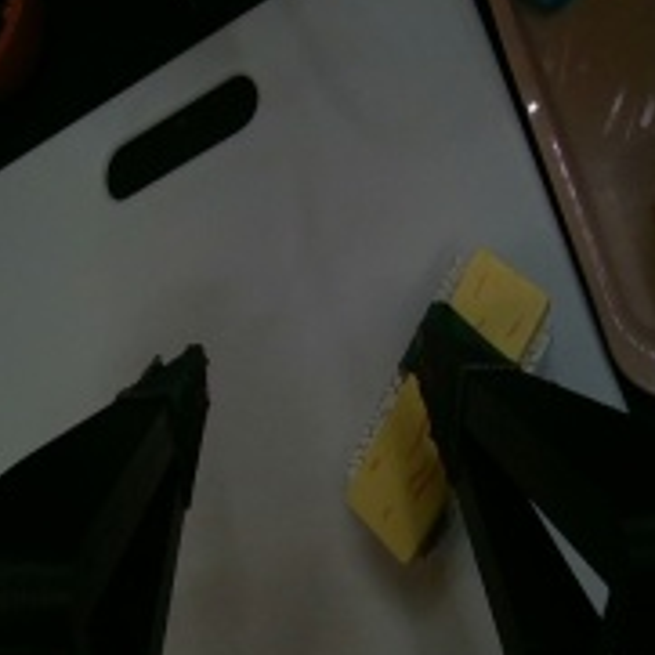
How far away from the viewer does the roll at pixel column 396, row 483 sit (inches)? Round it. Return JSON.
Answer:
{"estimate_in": 7}
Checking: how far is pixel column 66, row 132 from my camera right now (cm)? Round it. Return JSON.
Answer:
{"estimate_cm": 27}
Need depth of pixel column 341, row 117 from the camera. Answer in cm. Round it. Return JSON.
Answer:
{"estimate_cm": 24}
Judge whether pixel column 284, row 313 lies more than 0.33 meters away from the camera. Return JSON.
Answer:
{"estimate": false}
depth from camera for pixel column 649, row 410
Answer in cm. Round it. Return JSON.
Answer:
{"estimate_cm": 20}
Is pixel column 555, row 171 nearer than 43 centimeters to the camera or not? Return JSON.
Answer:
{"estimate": true}
